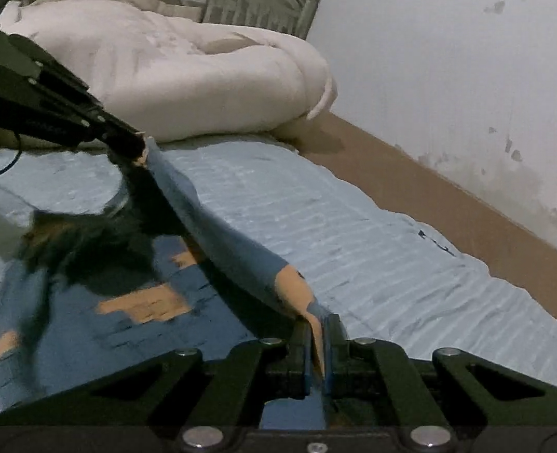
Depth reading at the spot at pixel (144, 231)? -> 36.9 centimetres
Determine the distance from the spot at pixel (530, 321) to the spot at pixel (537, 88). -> 103.9 centimetres
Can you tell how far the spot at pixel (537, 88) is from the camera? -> 106.8 centimetres
